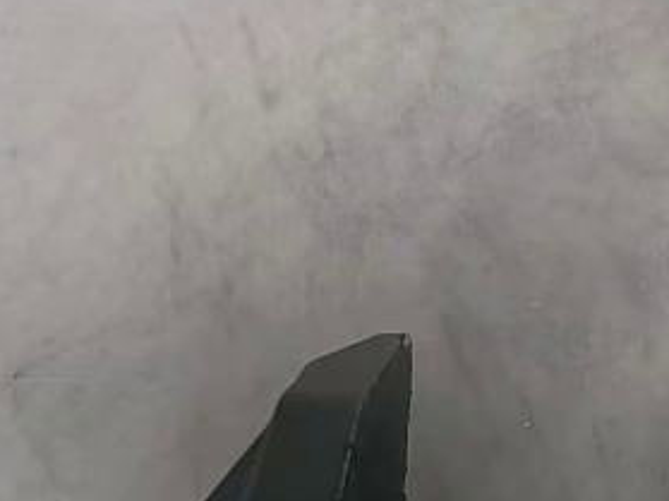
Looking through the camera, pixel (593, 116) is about 11cm away.
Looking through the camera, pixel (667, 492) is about 9cm away.
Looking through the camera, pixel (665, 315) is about 10cm away.
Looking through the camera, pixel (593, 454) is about 10cm away.
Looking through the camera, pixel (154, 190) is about 13cm away.
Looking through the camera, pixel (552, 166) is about 11cm away.
